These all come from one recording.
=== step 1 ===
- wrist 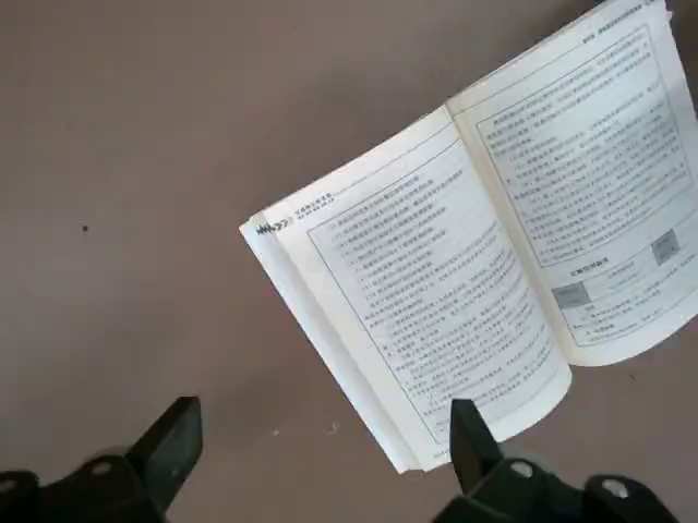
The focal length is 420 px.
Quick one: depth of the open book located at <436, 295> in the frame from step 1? Roughly 0.283 meters
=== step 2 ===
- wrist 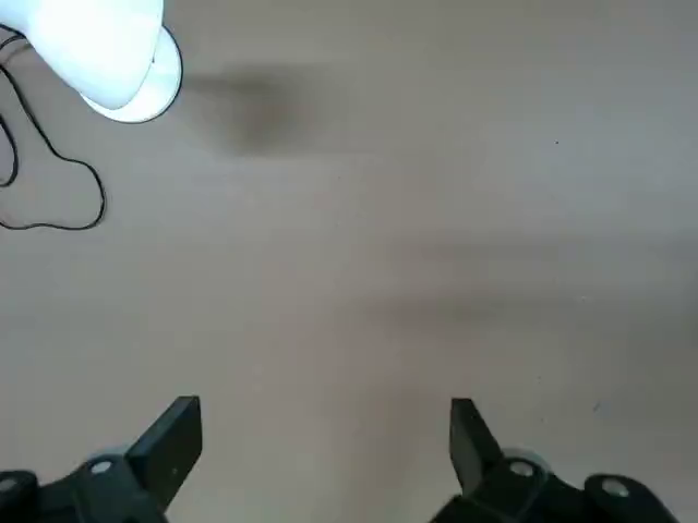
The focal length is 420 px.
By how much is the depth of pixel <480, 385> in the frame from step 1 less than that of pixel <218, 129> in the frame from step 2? 0.256 meters
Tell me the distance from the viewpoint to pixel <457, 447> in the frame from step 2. Roughly 0.133 meters
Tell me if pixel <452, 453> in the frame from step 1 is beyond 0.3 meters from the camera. No
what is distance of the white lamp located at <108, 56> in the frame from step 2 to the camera Roughly 0.284 meters
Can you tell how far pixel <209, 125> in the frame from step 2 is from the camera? Roughly 0.562 meters
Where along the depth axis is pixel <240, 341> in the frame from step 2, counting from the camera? Roughly 0.612 meters
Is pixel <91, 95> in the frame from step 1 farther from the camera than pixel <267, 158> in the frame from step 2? No
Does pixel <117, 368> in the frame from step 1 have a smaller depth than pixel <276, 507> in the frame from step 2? Yes
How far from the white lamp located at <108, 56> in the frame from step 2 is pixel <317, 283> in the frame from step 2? Roughly 0.376 meters
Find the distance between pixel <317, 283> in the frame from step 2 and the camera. Roughly 0.599 meters
